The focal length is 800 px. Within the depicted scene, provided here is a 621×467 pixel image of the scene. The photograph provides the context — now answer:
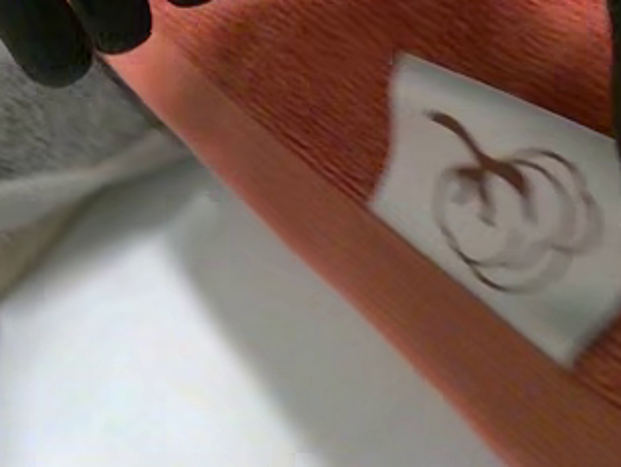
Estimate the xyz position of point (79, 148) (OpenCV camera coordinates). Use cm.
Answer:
(-6.2, -2.3, 21.1)

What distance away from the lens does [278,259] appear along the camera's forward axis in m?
0.18

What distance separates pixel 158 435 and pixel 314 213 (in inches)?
2.48

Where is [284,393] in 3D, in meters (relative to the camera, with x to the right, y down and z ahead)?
(-0.005, 0.033, 0.166)

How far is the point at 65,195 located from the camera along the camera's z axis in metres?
0.20

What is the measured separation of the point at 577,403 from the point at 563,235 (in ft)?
0.08

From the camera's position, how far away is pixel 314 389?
16.3 cm

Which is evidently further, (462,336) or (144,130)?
(144,130)

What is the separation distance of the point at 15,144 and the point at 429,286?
12.6 cm

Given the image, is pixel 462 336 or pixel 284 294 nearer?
pixel 462 336

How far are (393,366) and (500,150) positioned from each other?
4.9 cm

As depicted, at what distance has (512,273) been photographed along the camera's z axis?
0.13 metres

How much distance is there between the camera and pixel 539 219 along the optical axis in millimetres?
125

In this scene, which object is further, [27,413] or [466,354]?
[27,413]

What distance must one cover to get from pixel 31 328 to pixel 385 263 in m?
0.12

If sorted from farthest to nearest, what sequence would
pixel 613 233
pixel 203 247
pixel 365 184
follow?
pixel 203 247
pixel 365 184
pixel 613 233

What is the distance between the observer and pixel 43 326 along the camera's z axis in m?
0.22

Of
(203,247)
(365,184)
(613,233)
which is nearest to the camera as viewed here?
(613,233)

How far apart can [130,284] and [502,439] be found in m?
0.12

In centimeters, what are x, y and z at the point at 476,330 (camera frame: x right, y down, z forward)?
(2.7, 1.5, 13.0)

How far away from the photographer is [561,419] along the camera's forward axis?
4.57 inches

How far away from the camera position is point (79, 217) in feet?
0.76

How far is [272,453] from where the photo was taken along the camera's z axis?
0.16m
